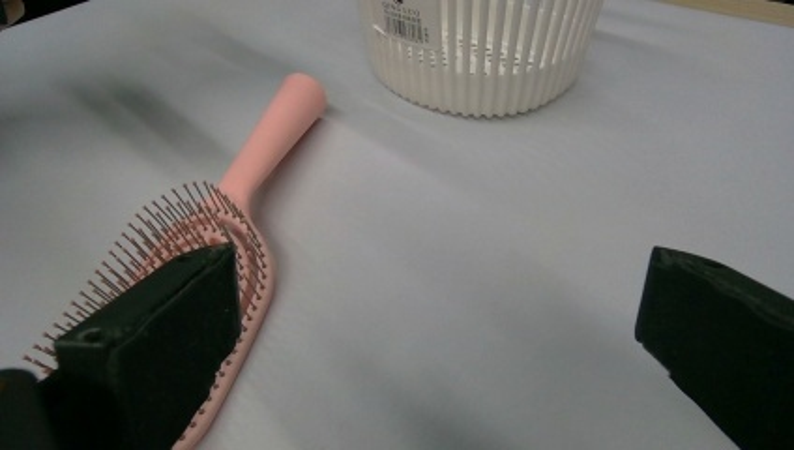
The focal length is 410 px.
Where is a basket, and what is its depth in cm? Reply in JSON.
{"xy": [478, 57], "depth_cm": 21.5}
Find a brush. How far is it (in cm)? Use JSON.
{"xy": [272, 132], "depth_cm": 22.2}
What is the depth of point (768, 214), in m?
0.185
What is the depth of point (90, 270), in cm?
20.7
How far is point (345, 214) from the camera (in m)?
0.212
